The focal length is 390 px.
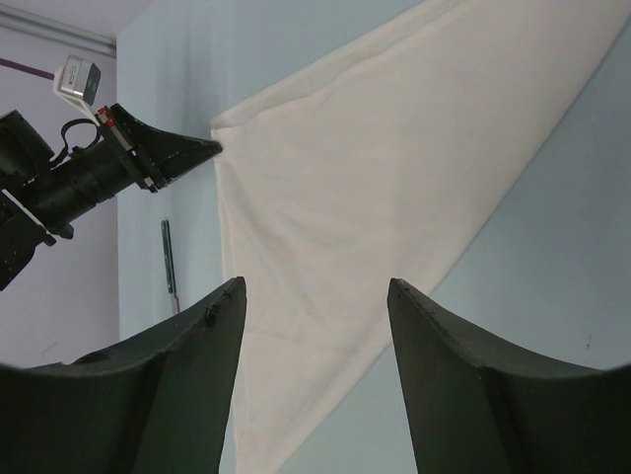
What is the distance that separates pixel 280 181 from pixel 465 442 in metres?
0.357

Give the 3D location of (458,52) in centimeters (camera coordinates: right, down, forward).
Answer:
(9.6, -12.8, 26.3)

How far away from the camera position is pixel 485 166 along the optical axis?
0.829ft

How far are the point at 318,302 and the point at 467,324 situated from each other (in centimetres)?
27.8

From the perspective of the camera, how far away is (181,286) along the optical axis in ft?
1.919

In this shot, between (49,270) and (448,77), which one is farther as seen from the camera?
(49,270)

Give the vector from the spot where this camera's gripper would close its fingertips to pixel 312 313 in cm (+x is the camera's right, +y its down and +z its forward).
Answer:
(-0.7, 5.5, 22.7)

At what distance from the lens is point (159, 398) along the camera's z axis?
6.9 centimetres

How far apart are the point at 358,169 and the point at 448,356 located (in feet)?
0.869

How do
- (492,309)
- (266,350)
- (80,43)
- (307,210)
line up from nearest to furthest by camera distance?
(492,309) < (307,210) < (266,350) < (80,43)

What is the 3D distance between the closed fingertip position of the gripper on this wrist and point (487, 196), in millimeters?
159

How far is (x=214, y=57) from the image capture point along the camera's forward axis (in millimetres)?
498

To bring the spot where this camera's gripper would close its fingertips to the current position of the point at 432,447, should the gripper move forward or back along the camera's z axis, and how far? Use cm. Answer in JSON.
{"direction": "back", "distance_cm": 5.9}

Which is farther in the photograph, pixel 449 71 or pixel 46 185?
pixel 46 185

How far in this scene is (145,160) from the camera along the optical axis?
432 mm

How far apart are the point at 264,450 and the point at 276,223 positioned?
0.265 meters

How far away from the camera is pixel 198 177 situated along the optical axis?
0.536 metres

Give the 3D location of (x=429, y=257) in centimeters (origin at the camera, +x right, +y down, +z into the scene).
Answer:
(8.1, 1.3, 28.5)

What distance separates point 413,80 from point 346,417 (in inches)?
11.45

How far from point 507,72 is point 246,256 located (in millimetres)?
322

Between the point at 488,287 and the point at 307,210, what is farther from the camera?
the point at 307,210

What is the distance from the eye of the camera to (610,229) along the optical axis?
20.6cm

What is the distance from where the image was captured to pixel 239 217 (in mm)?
464

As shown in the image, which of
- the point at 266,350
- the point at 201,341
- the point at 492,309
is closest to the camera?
the point at 201,341

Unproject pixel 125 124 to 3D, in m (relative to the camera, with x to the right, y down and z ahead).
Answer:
(-0.216, -0.127, 0.425)

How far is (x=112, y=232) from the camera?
2.674ft

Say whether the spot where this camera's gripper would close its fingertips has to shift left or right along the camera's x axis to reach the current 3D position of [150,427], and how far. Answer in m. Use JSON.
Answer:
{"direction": "left", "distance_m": 0.028}
